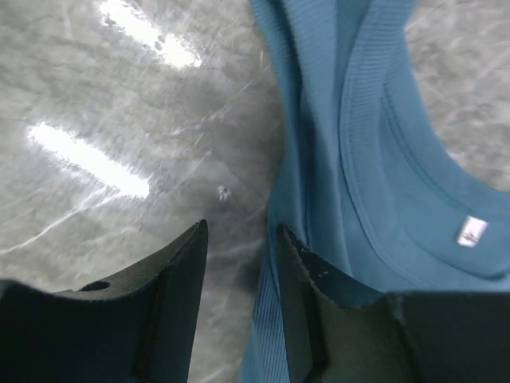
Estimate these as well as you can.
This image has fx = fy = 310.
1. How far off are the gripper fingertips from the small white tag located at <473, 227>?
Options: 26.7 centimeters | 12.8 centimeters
12.8 centimeters
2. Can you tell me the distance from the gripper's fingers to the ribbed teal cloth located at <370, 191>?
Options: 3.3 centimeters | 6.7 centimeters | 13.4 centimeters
6.7 centimeters
